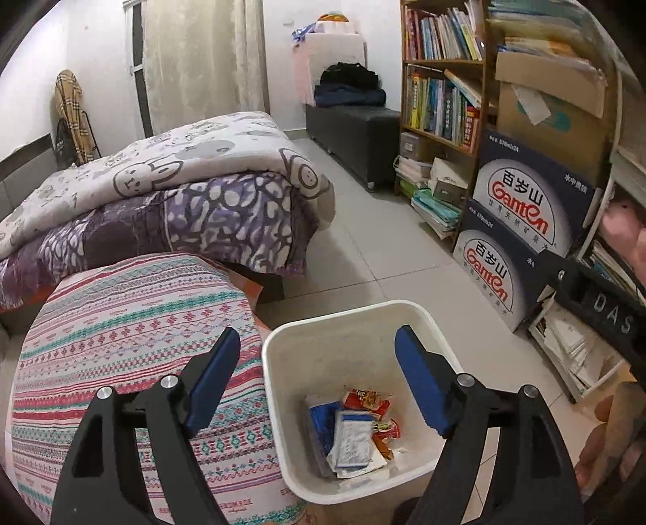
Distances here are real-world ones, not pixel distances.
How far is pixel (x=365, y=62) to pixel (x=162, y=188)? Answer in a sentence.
The vector from pixel (x=365, y=62) to pixel (x=162, y=188) has a length of 189.5 centimetres.
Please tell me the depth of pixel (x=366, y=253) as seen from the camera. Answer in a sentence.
Pixel (x=366, y=253) lies at roughly 84.6 centimetres from the camera.
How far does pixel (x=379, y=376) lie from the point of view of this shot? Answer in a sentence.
Pixel (x=379, y=376) sits 43.1 centimetres from the camera.
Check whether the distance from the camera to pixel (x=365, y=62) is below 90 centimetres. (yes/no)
No
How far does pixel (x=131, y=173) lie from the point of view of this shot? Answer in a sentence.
Along the camera's viewing axis, pixel (x=131, y=173) is 44.9 centimetres out.
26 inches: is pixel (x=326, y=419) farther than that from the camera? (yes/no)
No
